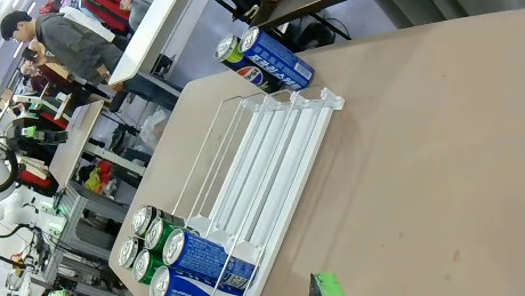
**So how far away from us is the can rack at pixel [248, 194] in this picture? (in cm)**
69.9 centimeters

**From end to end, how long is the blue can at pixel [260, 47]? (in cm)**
13.8 centimeters

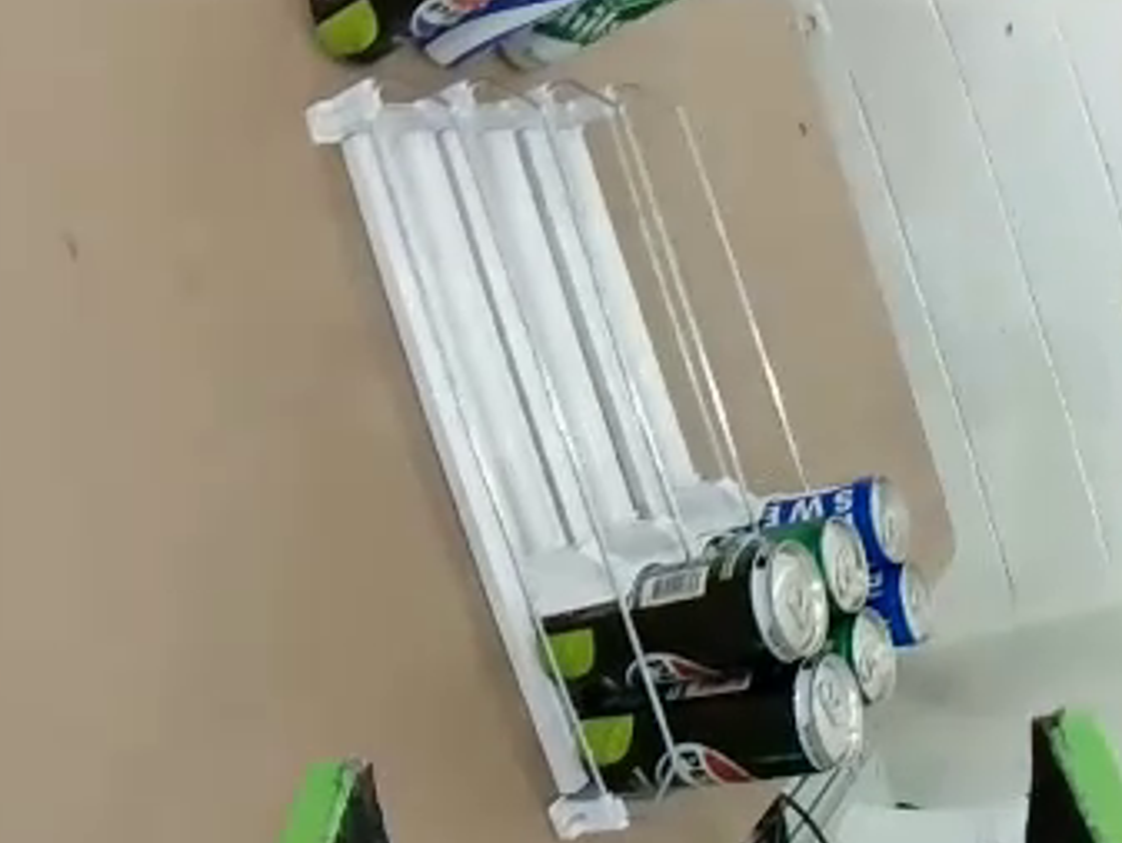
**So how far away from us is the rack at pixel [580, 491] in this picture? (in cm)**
65.0 centimeters

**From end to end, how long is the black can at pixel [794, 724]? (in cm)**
13.6 centimeters

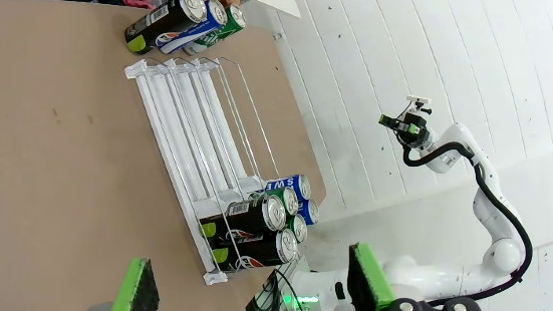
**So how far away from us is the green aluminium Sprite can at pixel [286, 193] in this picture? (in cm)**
60.7 centimeters

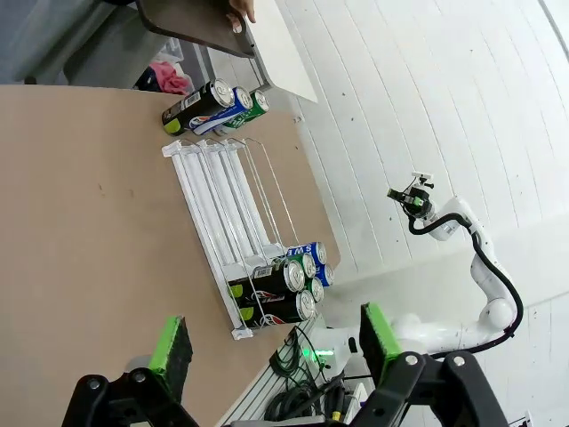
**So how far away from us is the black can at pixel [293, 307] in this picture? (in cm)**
52.6 centimeters

